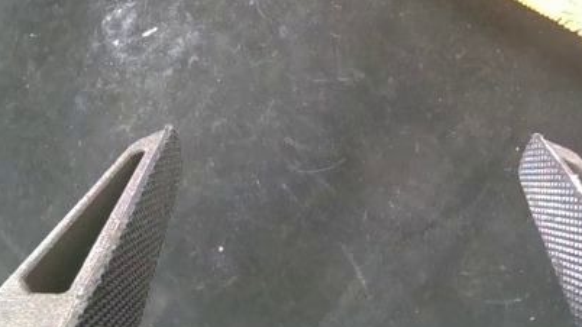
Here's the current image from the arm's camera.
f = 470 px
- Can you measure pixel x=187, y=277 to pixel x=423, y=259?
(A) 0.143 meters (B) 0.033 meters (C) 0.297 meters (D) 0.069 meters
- (A) 0.143 meters
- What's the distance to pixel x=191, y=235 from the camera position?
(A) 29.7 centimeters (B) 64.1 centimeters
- (A) 29.7 centimeters
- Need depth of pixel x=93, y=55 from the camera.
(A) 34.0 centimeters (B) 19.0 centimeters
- (A) 34.0 centimeters
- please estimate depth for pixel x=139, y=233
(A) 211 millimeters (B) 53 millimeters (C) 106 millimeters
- (C) 106 millimeters
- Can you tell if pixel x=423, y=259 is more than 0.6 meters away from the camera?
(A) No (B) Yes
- (A) No
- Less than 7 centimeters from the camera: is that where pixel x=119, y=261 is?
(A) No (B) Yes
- (A) No
